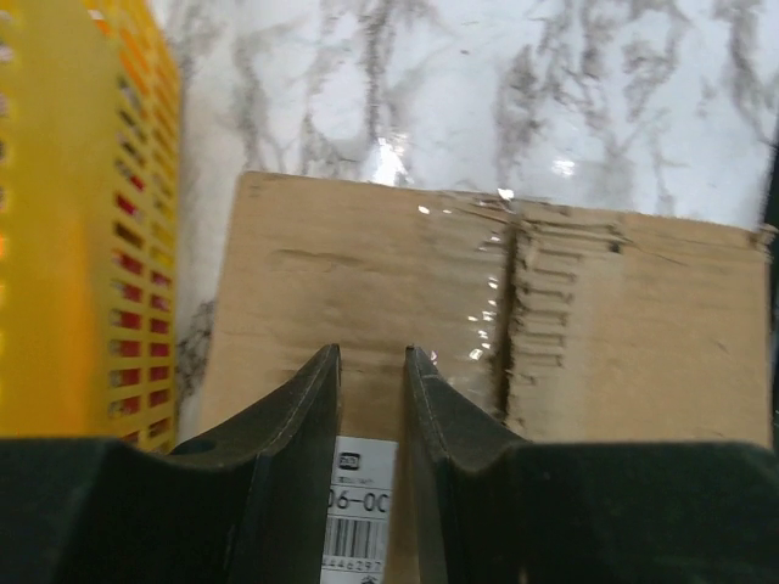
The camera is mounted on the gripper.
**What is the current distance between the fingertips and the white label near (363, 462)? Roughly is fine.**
3 cm

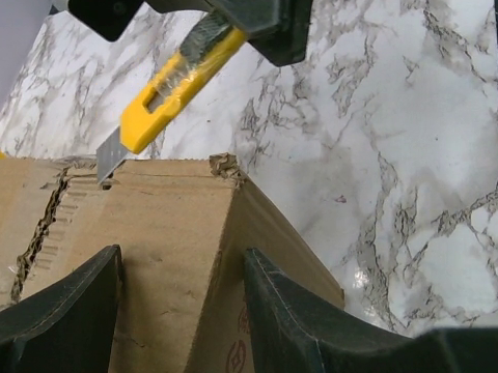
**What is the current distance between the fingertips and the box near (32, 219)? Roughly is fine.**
9 cm

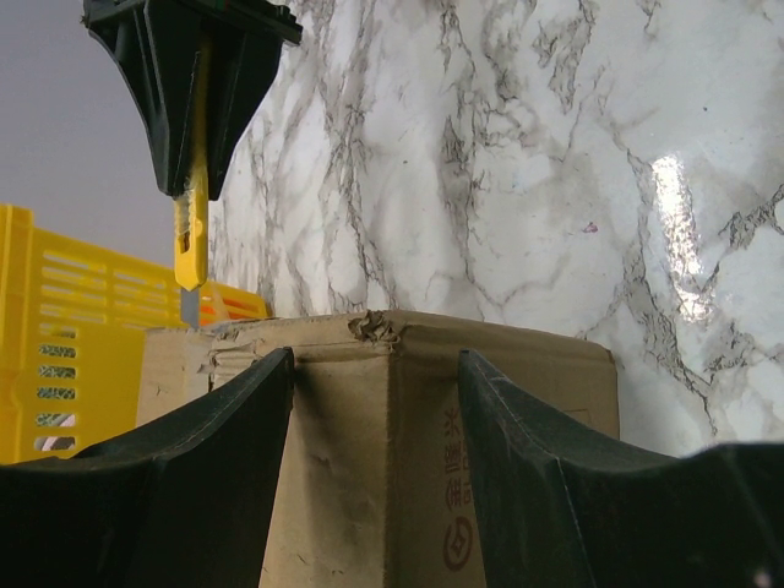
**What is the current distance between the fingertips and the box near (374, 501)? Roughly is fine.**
4 cm

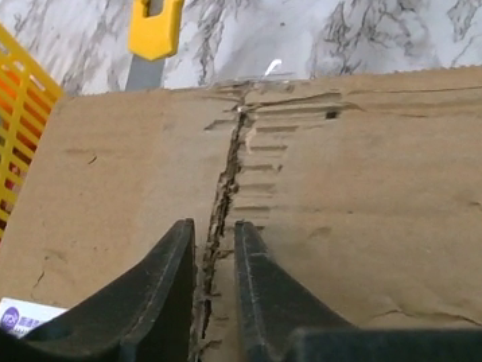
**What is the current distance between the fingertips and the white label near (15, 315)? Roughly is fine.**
8 cm

